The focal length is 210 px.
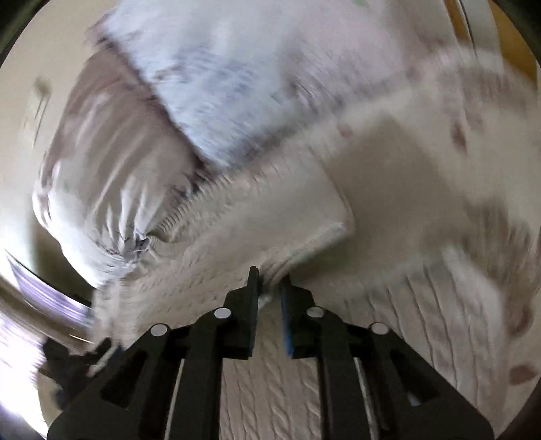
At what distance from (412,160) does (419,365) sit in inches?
6.92

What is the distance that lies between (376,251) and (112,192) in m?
0.352

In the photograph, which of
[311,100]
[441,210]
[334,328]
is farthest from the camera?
[311,100]

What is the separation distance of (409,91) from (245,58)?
22.3cm

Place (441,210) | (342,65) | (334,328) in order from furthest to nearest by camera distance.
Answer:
(342,65) → (441,210) → (334,328)

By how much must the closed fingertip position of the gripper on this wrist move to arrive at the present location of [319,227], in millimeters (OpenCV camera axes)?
(40, -31, 35)

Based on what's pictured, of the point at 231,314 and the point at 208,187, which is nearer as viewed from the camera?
the point at 231,314

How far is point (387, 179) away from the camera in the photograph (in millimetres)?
162

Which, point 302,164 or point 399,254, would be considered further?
point 302,164

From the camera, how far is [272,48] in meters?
0.175

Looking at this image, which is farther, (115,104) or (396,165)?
(115,104)

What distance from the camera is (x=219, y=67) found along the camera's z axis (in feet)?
0.625

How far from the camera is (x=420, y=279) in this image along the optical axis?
4.34 inches

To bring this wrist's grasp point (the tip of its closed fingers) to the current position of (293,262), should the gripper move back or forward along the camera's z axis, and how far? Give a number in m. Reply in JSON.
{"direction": "forward", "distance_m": 0.033}

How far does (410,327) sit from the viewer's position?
97mm

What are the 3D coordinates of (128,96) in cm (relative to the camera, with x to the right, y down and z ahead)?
(-20.7, -18.5, 21.3)

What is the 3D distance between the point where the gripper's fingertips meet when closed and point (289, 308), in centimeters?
4.4

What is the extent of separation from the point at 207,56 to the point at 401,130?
0.779 ft

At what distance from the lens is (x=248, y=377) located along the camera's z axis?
133mm

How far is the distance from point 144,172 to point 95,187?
0.311ft

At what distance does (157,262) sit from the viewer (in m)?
0.284

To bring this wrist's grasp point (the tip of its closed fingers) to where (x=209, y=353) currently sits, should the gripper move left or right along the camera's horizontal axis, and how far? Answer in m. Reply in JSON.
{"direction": "left", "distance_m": 0.022}

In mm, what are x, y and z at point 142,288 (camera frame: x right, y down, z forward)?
(-204, 108, 277)

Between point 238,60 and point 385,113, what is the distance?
0.617ft

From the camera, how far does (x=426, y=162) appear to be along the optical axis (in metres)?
0.147

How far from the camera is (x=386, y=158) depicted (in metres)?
0.173

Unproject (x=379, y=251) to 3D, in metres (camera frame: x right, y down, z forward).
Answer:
(0.080, 0.022, 0.135)
